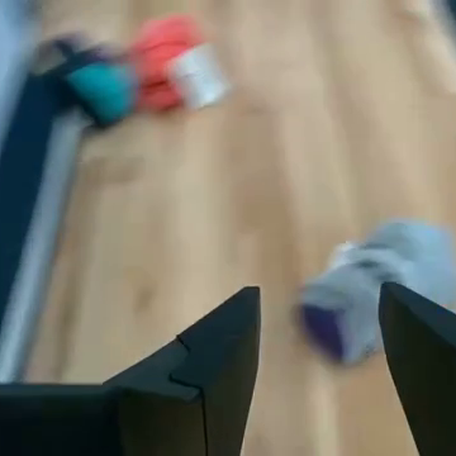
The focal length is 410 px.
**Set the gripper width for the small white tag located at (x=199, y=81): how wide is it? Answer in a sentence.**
Edge to edge, the small white tag located at (x=199, y=81) spans 4.6 cm.

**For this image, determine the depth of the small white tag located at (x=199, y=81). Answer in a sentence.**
The small white tag located at (x=199, y=81) is at a depth of 39.6 cm.

